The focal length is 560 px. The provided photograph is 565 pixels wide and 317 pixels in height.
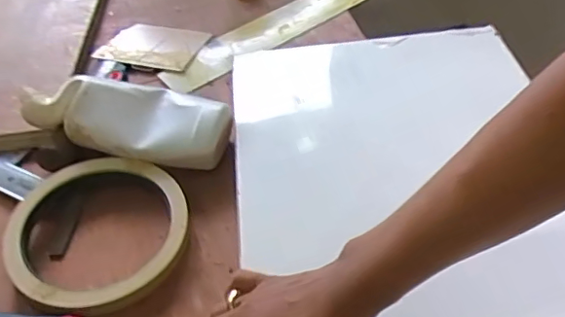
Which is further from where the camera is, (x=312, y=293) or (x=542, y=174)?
(x=312, y=293)

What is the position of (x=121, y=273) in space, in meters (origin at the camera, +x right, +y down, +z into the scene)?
(-0.165, 0.118, 0.579)

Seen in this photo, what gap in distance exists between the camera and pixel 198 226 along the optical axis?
1.948 ft

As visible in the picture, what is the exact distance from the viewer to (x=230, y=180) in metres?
0.655

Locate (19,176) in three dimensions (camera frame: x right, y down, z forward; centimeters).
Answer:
(-31.2, 2.1, 67.0)

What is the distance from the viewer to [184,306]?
0.537 m

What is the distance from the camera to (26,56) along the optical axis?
2.630 ft

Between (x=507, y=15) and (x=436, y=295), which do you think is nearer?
(x=436, y=295)

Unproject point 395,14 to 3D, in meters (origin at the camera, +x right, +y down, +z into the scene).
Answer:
(0.286, -0.367, 1.433)

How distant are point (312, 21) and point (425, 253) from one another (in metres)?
0.570

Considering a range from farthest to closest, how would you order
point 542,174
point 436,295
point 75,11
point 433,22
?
point 433,22 > point 75,11 > point 436,295 > point 542,174

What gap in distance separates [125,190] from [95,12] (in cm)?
42.4

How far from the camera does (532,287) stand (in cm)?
46.5

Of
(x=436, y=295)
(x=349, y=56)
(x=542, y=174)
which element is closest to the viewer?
(x=542, y=174)

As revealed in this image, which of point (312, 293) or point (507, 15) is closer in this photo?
point (312, 293)

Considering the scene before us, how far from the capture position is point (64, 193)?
2.056 feet

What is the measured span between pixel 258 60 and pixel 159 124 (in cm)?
19.5

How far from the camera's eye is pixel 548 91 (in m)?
0.351

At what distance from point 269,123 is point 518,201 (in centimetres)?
46.8

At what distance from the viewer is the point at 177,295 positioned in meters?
0.546

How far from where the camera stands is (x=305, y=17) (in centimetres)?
88.8

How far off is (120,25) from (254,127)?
313 mm

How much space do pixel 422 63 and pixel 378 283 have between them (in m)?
0.469
